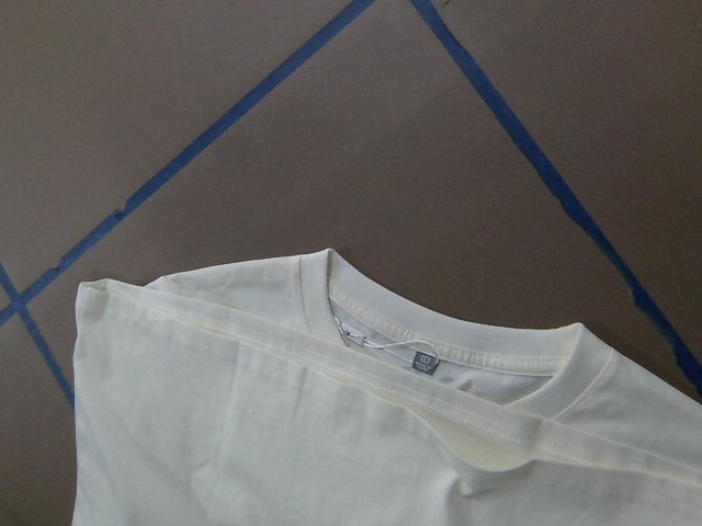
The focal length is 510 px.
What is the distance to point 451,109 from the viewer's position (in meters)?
0.32

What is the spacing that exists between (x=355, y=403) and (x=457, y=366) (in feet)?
0.24

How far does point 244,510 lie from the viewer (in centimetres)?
36.6

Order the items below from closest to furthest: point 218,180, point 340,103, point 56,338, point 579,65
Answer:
point 579,65 → point 340,103 → point 218,180 → point 56,338

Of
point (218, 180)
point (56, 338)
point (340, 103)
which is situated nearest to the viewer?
point (340, 103)

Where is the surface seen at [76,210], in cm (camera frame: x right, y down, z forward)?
(-21.8, -4.0, 40.0)

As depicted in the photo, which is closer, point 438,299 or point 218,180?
point 438,299

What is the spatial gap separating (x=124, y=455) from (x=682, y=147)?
0.43 metres

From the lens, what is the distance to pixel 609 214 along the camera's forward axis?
0.976ft

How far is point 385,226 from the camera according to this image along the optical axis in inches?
13.14

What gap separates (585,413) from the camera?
30.5 centimetres

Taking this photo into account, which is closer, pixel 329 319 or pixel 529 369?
pixel 529 369

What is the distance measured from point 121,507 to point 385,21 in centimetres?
40.5

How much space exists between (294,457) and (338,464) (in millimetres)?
32

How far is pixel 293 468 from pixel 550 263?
0.22m

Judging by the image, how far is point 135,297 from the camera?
0.38 metres

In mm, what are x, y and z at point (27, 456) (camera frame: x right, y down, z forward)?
(-272, 164, 422)

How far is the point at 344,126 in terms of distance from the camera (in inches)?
13.34

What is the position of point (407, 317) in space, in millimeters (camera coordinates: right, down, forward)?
(36, 37, 331)

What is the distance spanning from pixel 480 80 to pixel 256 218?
17.5 cm

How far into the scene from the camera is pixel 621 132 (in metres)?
0.29

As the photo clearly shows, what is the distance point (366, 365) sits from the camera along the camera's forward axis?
1.114 ft

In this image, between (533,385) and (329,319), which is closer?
(533,385)
